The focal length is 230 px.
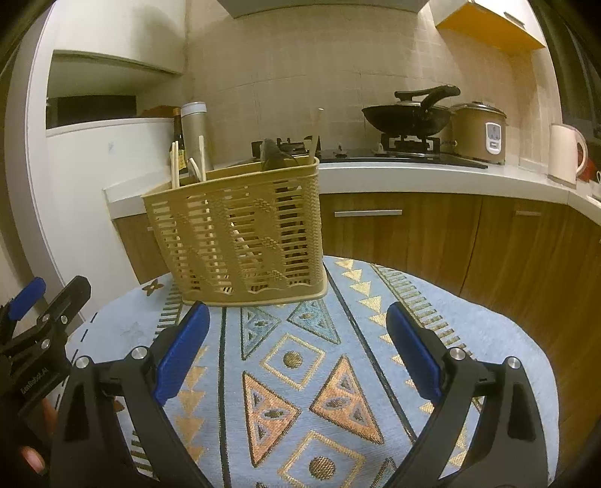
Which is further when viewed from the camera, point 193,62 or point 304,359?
point 193,62

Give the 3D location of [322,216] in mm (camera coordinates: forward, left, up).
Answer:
(472, -47, 58)

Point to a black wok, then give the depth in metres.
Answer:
(408, 116), 0.539 metres

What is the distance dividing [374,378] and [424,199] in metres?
0.398

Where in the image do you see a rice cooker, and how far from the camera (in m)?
(479, 131), 0.602 m

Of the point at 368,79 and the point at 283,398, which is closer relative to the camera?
the point at 283,398

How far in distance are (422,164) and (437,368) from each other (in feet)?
1.614

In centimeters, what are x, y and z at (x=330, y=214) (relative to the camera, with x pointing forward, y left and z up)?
(46.8, -6.5, 6.2)

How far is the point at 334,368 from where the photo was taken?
0.174 m

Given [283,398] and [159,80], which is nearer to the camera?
[283,398]

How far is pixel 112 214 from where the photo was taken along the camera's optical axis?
509 mm

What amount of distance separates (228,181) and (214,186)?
1.4 centimetres

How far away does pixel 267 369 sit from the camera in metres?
0.179

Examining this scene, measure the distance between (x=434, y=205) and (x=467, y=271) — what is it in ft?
0.797

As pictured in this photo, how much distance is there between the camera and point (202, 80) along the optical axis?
0.822 m

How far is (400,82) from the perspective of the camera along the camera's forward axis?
76.3 centimetres

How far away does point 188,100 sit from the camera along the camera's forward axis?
0.856 metres

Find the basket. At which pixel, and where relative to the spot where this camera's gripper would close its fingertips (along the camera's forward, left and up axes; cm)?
(240, 229), offset (8.4, 5.6, 5.1)

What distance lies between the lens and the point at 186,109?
461mm

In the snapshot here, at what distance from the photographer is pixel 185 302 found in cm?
26.5
